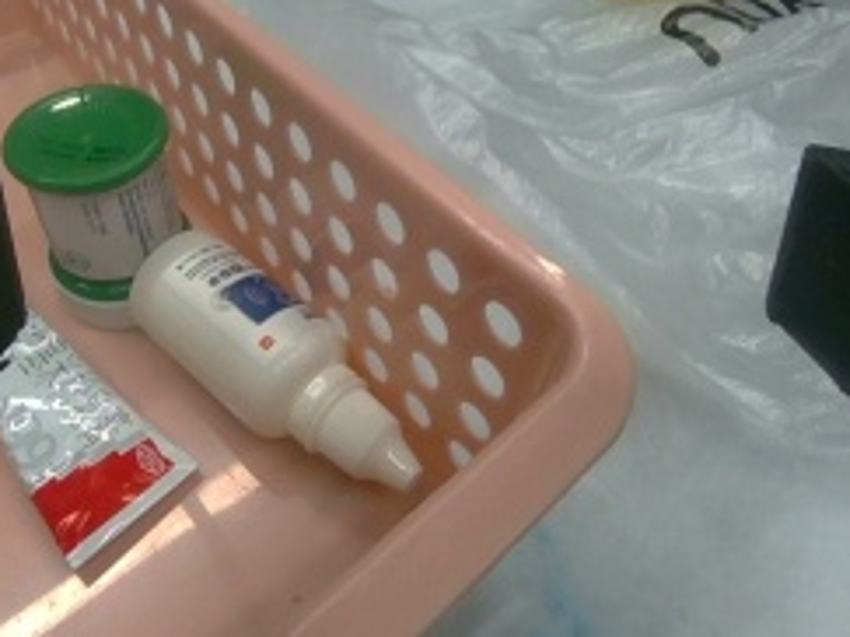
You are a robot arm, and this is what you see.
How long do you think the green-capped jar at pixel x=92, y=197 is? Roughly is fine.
5 cm

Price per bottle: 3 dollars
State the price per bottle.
3 dollars

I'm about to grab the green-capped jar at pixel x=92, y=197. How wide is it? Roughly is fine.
3 cm

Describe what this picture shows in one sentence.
A pink perforated basket holds a white dropper-style bottle, a green-lidded container and a silver-and-red packet, with crinkled clear plastic beside it.

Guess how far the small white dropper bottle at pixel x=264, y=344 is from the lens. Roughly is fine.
17 cm

